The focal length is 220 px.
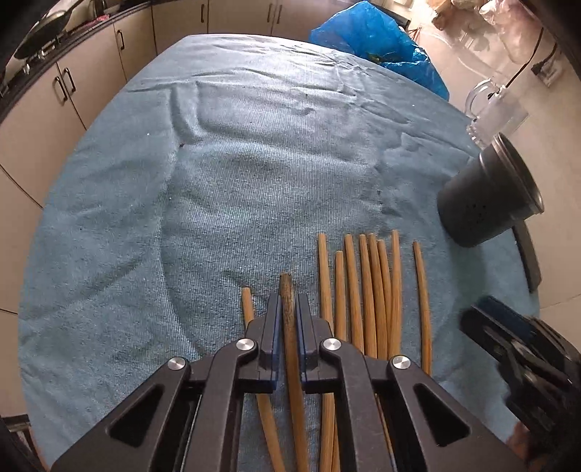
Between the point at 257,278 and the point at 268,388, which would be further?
the point at 257,278

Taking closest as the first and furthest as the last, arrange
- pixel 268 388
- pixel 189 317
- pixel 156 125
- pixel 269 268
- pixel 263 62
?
pixel 268 388 → pixel 189 317 → pixel 269 268 → pixel 156 125 → pixel 263 62

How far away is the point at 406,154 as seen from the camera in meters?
0.21

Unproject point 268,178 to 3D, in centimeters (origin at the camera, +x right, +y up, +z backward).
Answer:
(-1.5, 4.8, -15.9)

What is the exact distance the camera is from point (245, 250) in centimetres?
13.6

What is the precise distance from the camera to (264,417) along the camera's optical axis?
0.325 feet

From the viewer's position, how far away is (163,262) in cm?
12.3

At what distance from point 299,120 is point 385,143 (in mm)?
94

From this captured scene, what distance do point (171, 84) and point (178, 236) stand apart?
20.2 cm

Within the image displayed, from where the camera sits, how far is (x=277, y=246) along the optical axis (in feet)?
0.46

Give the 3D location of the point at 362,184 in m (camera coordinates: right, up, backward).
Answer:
(0.062, 0.049, -0.175)

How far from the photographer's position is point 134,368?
0.310 feet

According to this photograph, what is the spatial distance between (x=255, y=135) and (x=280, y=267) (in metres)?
0.12

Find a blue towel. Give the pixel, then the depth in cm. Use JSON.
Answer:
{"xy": [254, 163], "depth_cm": 16.1}

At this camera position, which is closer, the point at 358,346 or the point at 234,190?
the point at 358,346

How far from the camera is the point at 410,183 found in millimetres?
191

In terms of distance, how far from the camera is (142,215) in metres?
0.13

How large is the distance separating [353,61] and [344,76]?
94mm
